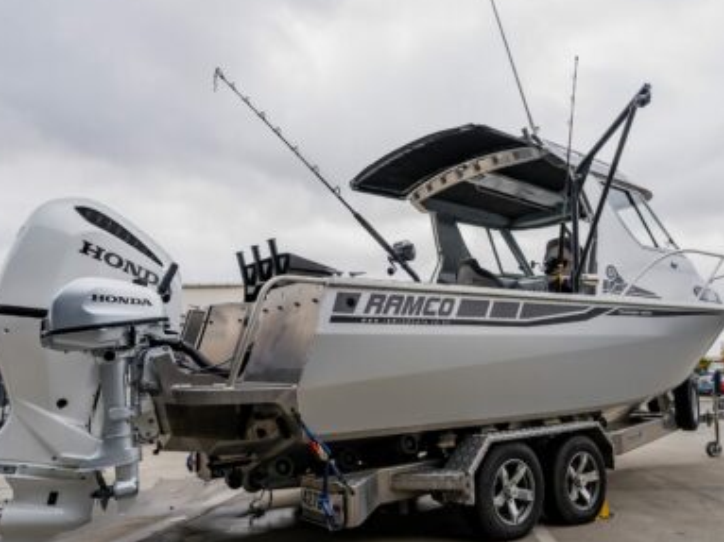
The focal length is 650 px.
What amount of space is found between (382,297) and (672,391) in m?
4.72

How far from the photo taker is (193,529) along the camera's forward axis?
533 centimetres

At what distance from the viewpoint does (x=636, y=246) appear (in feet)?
21.0

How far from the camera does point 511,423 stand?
16.6ft

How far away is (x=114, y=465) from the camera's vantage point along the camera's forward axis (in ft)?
11.9

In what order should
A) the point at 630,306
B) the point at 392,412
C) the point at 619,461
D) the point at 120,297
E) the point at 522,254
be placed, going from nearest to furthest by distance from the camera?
the point at 120,297 < the point at 392,412 < the point at 630,306 < the point at 522,254 < the point at 619,461

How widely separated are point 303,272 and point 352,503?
1.59 meters

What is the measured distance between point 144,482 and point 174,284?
442 cm

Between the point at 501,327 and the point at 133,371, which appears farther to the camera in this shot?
the point at 501,327

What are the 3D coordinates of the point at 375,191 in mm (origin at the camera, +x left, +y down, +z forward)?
(-141, -840, 6902)

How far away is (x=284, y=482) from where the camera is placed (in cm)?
467

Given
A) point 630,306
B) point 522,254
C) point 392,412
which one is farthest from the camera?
point 522,254

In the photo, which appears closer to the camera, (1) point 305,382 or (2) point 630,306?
(1) point 305,382

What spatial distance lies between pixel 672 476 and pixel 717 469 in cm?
103

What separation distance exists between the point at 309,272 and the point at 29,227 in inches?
70.4

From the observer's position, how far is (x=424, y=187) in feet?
21.9

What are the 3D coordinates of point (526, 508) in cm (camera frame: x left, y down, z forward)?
(-126, 182, 489)

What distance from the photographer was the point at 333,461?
4.05 meters

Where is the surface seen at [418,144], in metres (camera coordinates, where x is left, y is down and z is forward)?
(-0.53, -1.17, 6.03)

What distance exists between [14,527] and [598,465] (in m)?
4.43

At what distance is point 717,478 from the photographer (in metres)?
7.58

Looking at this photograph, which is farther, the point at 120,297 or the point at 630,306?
the point at 630,306

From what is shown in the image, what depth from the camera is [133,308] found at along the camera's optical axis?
358cm
